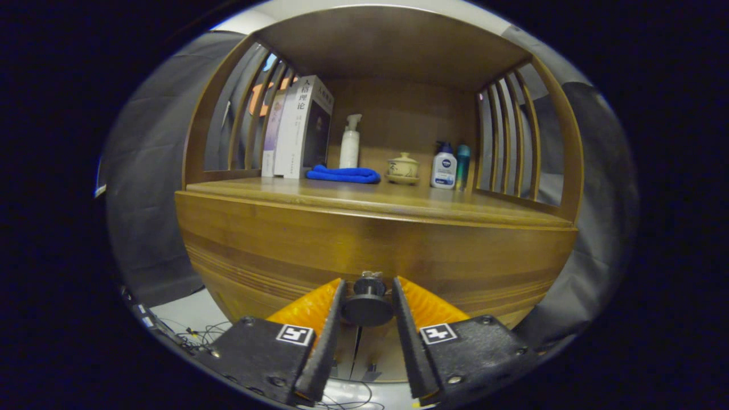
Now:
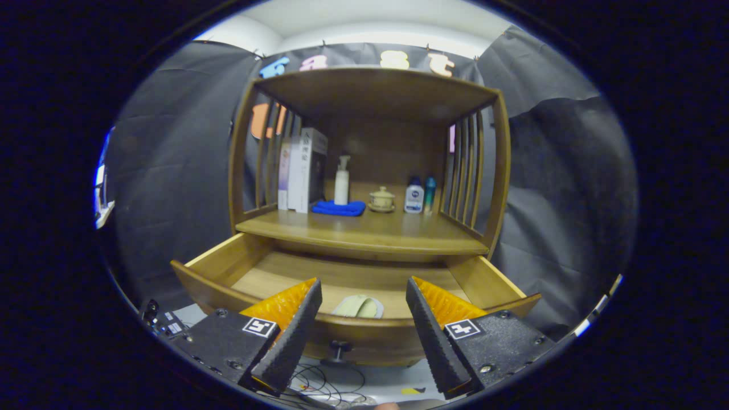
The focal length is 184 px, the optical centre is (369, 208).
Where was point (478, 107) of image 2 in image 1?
[515, 66]
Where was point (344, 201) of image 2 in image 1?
[352, 166]
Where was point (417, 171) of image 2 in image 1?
[445, 139]
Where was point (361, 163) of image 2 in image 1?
[376, 128]
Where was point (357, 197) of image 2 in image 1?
[371, 165]
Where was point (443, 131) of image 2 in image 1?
[473, 97]
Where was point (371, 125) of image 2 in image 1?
[387, 85]
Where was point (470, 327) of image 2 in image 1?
on the gripper
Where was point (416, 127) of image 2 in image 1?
[441, 90]
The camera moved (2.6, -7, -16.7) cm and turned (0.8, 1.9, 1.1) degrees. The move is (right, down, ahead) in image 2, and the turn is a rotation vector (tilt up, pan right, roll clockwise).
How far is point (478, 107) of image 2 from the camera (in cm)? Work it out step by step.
In image 1: (515, 66)
Lens distortion: too large to triangulate
Depth: about 33.0 cm
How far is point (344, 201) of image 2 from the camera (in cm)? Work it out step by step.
In image 1: (352, 166)
Lens distortion: small
With the camera's turn undone = (352, 166) rotated by (-0.8, -1.9, -1.1) degrees = (345, 169)
Shift in y = 169 - 201 = -32 px
Pixels from centre = 169 - 208 = -39 px
Depth = (focal length * move down - pixels from centre * move ahead) / shift = (184 * (-7) - (-39) * (-16.7)) / (-32) = (-1288 - 651.3) / (-32) = -1939.3 / (-32) = 60.6 cm
